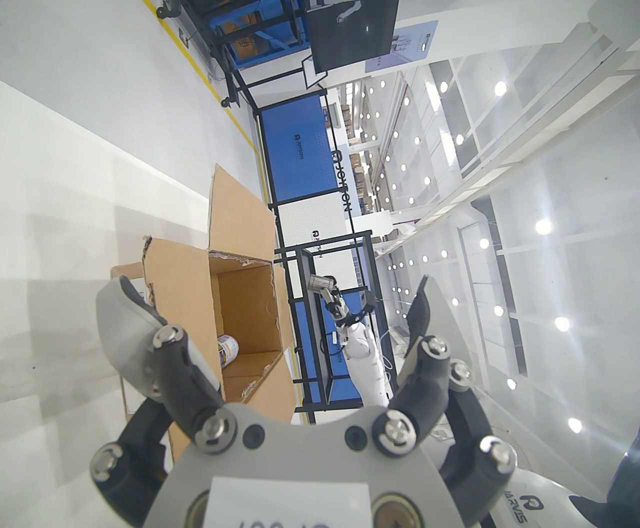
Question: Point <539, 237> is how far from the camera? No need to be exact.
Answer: 351 cm

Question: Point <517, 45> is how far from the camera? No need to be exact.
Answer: 276 cm

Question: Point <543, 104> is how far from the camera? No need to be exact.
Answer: 298 cm

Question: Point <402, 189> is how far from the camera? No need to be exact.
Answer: 570 cm

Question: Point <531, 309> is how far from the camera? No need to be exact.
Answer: 374 cm

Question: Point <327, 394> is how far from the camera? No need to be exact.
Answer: 115 cm

